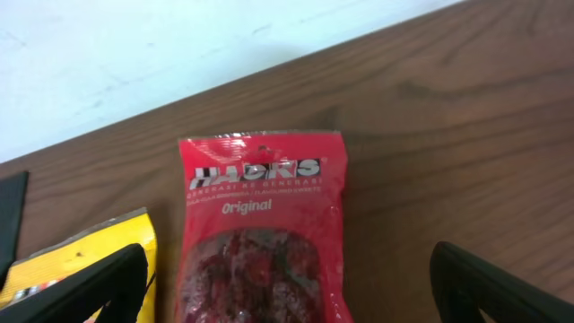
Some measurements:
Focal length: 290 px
Against the yellow bag at (x=37, y=272), is the red Haribo bag at (x=262, y=265) positioned right or left in this shot? Answer: Right
Retreating from the yellow bag at (x=37, y=272): gripper down or up in the image? Answer: Up
